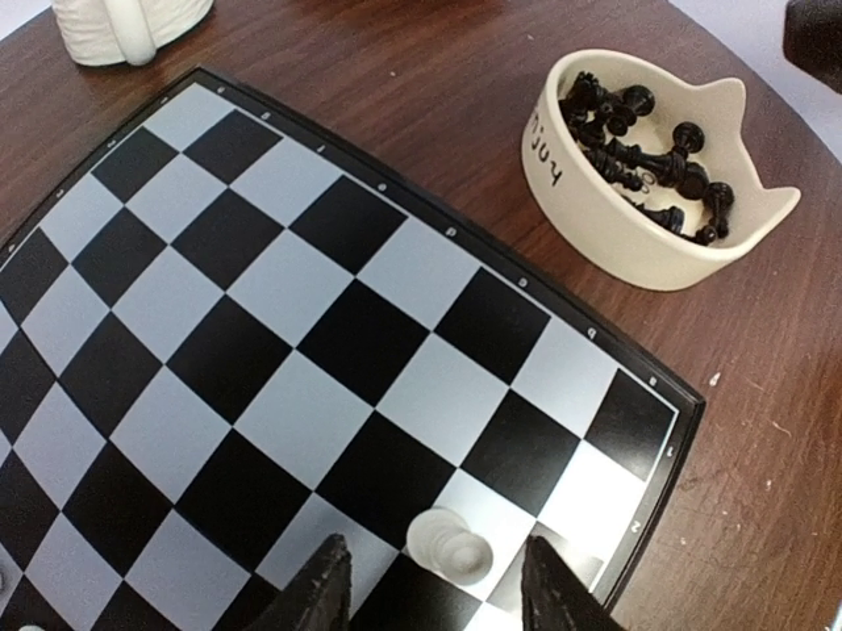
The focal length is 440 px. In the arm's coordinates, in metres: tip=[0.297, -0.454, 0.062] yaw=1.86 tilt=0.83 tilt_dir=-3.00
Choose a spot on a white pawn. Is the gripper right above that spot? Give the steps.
White pawn: at (437, 525)
Spot straight below the gripper: (437, 557)
Offset right in the image ≈ 0.003 m
Offset up in the image ≈ 0.006 m
Image right, in the arm's axes = (cos(yaw), sin(yaw)) = (cos(1.86), sin(1.86)) = (-0.285, 0.958)
Image up, in the arm's axes = (-sin(yaw), cos(yaw)) = (-0.958, -0.285)
Move = offset right × image right + offset up × image up = 0.003 × (-0.285, 0.958) + 0.006 × (-0.958, -0.285) = (-0.007, 0.001) m
Target = tip + move = (0.297, -0.454) + (-0.007, 0.001) = (0.290, -0.453) m
Distance to move = √((-0.007)² + 0.001²) = 0.007 m
Lined up (within 0.02 m)? 0.007 < 0.02, so yes
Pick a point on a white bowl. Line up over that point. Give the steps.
White bowl: at (586, 209)
Spot straight below the gripper: (437, 557)
Offset right in the image ≈ 0.062 m
Offset up in the image ≈ 0.122 m
Image right, in the arm's axes = (cos(yaw), sin(yaw)) = (cos(1.86), sin(1.86)) = (-0.285, 0.958)
Image up, in the arm's axes = (-sin(yaw), cos(yaw)) = (-0.958, -0.285)
Move = offset right × image right + offset up × image up = 0.062 × (-0.285, 0.958) + 0.122 × (-0.958, -0.285) = (-0.135, 0.025) m
Target = tip + move = (0.297, -0.454) + (-0.135, 0.025) = (0.162, -0.429) m
Distance to move = √((-0.135)² + 0.025²) = 0.137 m
Lined up already (within 0.02 m)? 0.137 ≥ 0.02, so no
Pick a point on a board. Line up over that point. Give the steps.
Board: at (267, 351)
Spot straight below the gripper: (437, 557)
Offset right in the image ≈ -0.051 m
Offset up in the image ≈ 0.057 m
Image right, in the arm's axes = (cos(yaw), sin(yaw)) = (cos(1.86), sin(1.86)) = (-0.285, 0.958)
Image up, in the arm's axes = (-sin(yaw), cos(yaw)) = (-0.958, -0.285)
Move = offset right × image right + offset up × image up = -0.051 × (-0.285, 0.958) + 0.057 × (-0.958, -0.285) = (-0.040, -0.065) m
Target = tip + move = (0.297, -0.454) + (-0.040, -0.065) = (0.257, -0.519) m
Distance to move = √((-0.040)² + (-0.065)²) = 0.076 m
Lined up already (within 0.02 m)? 0.076 ≥ 0.02, so no
